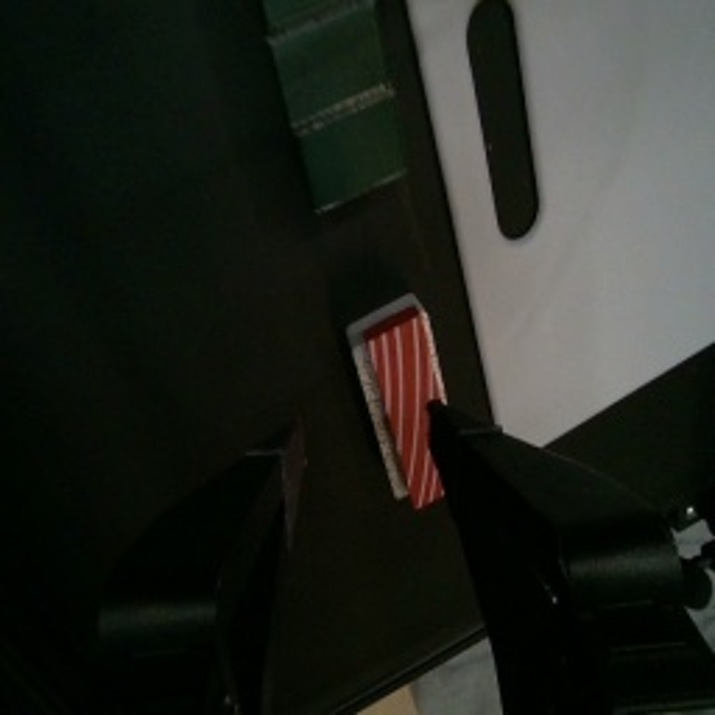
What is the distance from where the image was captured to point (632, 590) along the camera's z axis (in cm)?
7.2

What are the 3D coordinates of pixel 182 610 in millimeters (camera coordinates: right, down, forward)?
(-28, 30, 69)

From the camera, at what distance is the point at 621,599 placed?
7.2 cm

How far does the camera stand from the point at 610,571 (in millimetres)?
71

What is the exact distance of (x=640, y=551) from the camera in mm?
72

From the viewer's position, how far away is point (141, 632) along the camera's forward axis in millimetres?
68

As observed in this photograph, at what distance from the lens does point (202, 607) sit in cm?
6.9

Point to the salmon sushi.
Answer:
[400, 403]

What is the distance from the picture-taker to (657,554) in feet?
0.236

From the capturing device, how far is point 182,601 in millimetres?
69
